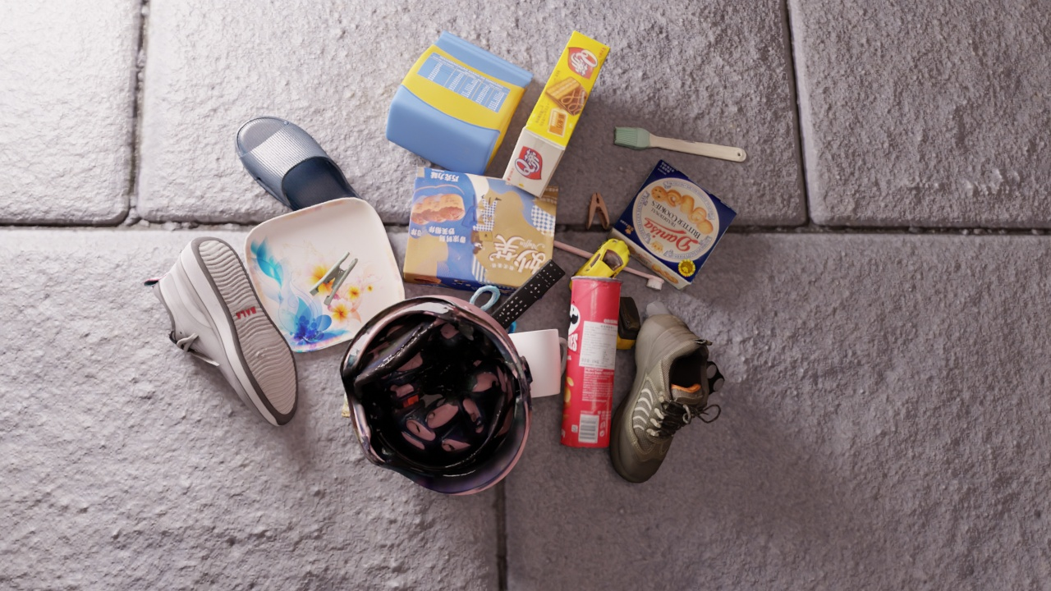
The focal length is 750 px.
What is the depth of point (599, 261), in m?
1.081
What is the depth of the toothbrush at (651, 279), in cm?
111.8
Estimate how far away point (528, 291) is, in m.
1.026
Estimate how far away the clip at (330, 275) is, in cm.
100.4
